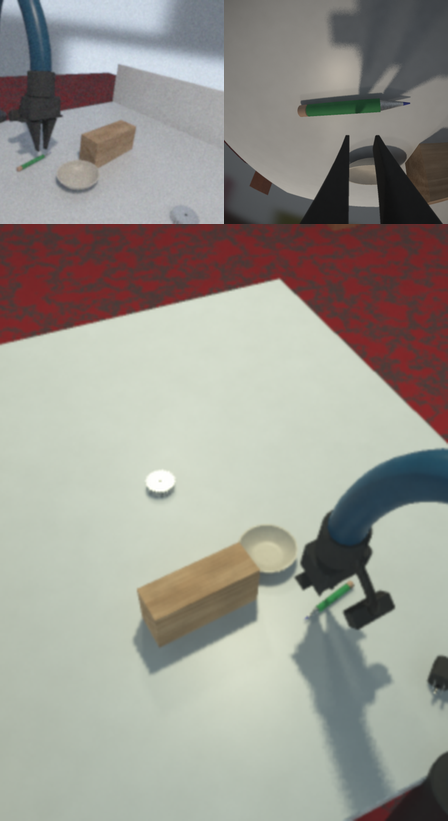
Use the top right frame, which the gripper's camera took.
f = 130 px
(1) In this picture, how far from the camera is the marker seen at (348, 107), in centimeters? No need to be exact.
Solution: 10 centimetres.
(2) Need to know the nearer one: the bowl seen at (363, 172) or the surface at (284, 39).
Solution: The surface at (284, 39).
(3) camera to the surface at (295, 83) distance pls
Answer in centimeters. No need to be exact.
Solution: 11 centimetres.
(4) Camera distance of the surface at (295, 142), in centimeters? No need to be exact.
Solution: 18 centimetres.
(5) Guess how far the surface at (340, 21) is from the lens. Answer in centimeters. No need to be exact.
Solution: 7 centimetres.
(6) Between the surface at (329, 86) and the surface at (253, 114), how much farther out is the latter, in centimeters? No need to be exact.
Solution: 5 centimetres.
